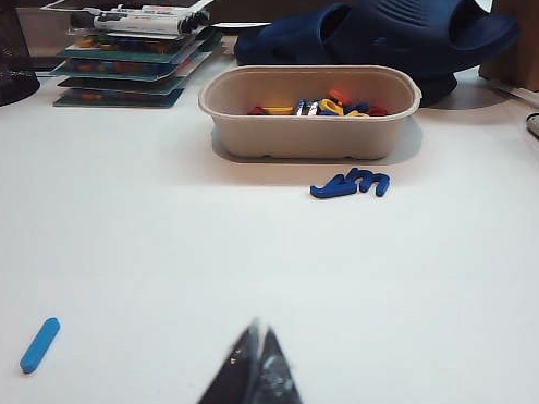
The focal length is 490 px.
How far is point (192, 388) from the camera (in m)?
0.247
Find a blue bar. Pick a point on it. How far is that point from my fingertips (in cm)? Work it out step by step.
Where the fingertips would meet: pixel (259, 341), depth ≈ 9.6 cm
Blue bar: pixel (41, 344), depth ≈ 26.4 cm
Ahead = object depth - fingertip depth = 26.4 - 9.6 = 16.8 cm
Right of the fingertips ≈ -13.1 cm
Down from the fingertips ≈ 6.7 cm
Total distance = √(ahead² + right² + down²) = √(16.8² + (-13.1)² + 6.7²) = 22.3 cm
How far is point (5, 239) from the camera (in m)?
0.347
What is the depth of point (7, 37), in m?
0.531
